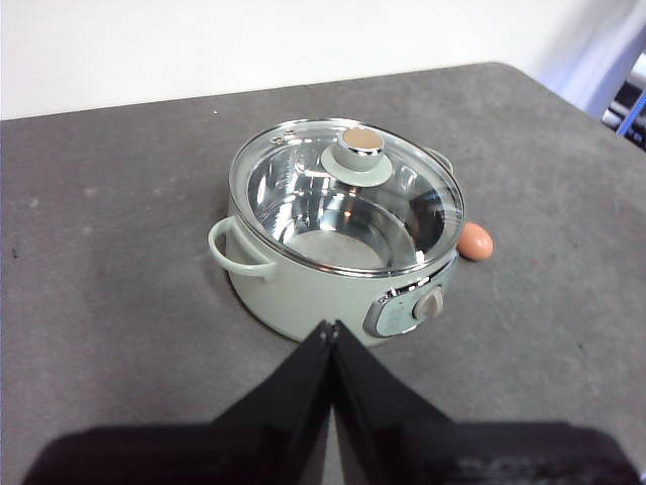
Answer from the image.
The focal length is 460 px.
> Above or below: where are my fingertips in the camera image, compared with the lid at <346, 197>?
Below
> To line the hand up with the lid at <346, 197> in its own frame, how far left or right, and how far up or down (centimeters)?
Right: 2.0 cm / down: 7.4 cm
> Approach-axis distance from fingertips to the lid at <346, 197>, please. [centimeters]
About 43.9 cm
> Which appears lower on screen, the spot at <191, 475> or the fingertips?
The spot at <191, 475>
